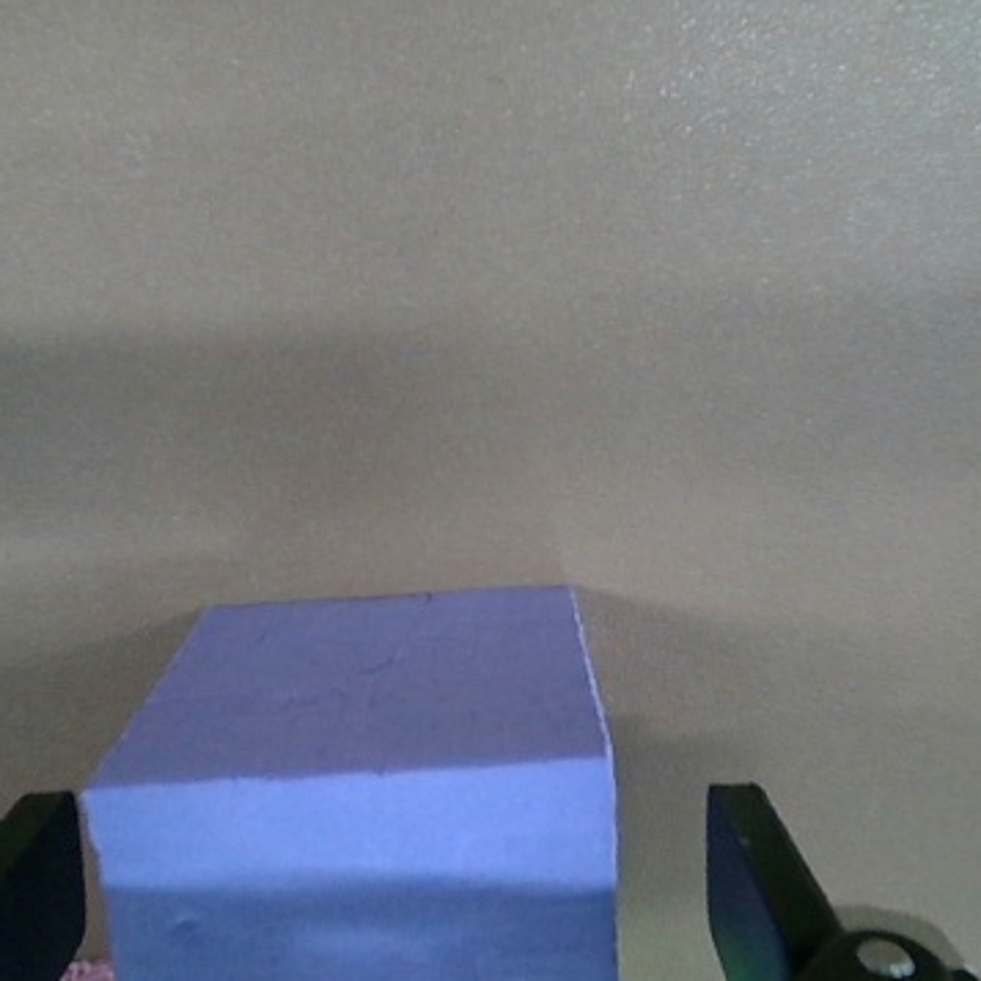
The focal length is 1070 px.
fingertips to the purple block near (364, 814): 5.3 centimetres
